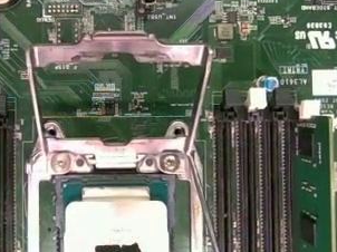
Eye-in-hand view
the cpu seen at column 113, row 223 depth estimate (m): 0.188
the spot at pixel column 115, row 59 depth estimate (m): 0.191
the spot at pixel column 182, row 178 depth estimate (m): 0.198
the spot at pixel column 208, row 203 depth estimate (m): 0.200
